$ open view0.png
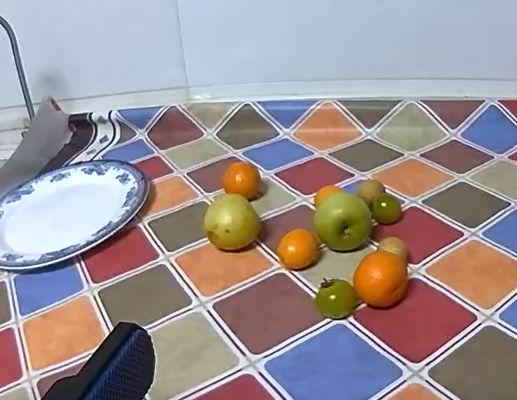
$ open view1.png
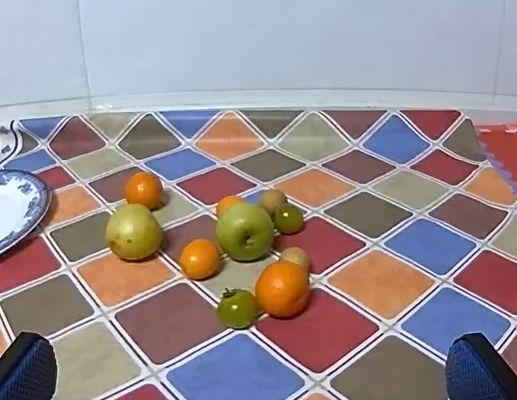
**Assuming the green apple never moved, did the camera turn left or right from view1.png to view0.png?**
Left.

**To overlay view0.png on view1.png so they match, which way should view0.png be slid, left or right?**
Left.

